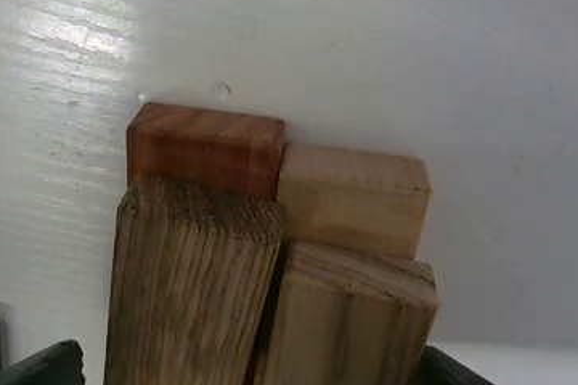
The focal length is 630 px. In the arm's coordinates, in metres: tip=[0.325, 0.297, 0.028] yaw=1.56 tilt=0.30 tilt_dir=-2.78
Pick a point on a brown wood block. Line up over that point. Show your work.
Brown wood block: at (355, 315)
Spot straight below the gripper: (243, 358)
Offset right in the image ≈ 0.024 m
Offset up in the image ≈ 0.025 m
Image right, in the arm's axes = (cos(yaw), sin(yaw)) = (cos(1.56), sin(1.56)) = (0.011, 1.000)
Image up, in the arm's axes = (-sin(yaw), cos(yaw)) = (-1.000, 0.011)
Move = offset right * image right + offset up * image up = 0.024 * (0.011, 1.000) + 0.025 * (-1.000, 0.011) = (-0.025, 0.024) m
New position = tip + move = (0.325, 0.297) + (-0.025, 0.024) = (0.300, 0.321) m
Distance to move = sqrt((-0.025)^2 + 0.024^2) = 0.035 m
Lined up already (within 0.02 m)? 0.035 >= 0.02, so no
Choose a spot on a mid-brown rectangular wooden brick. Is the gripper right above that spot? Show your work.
Mid-brown rectangular wooden brick: at (195, 244)
Spot straight below the gripper: (243, 358)
Offset right in the image ≈ -0.006 m
Offset up in the image ≈ 0.040 m
Image right, in the arm's axes = (cos(yaw), sin(yaw)) = (cos(1.56), sin(1.56)) = (0.011, 1.000)
Image up, in the arm's axes = (-sin(yaw), cos(yaw)) = (-1.000, 0.011)
Move = offset right * image right + offset up * image up = -0.006 * (0.011, 1.000) + 0.040 * (-1.000, 0.011) = (-0.040, -0.006) m
New position = tip + move = (0.325, 0.297) + (-0.040, -0.006) = (0.285, 0.291) m
Distance to move = sqrt((-0.040)^2 + (-0.006)^2) = 0.040 m
Lined up (within 0.02 m)? 0.040 >= 0.02, so no
